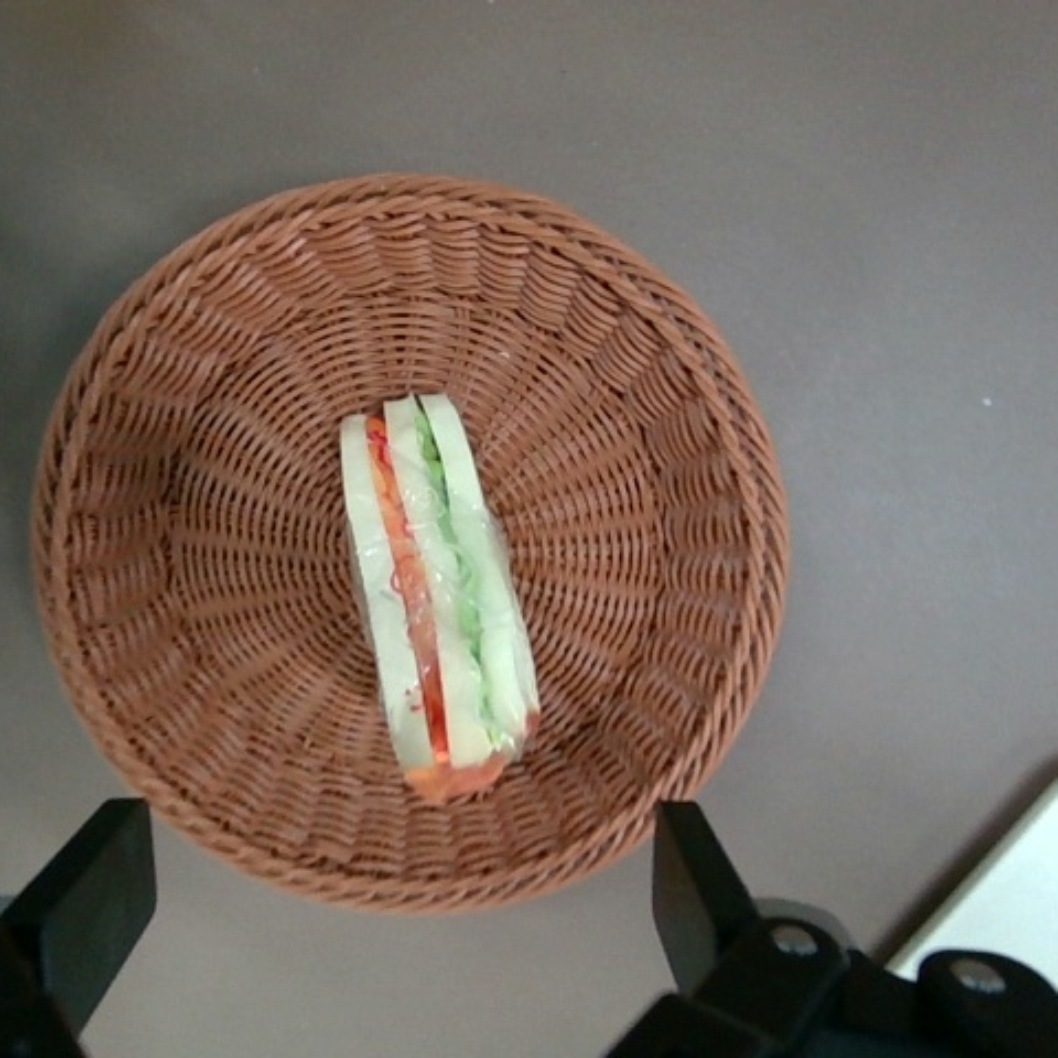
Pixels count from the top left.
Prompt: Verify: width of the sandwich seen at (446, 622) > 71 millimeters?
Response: no

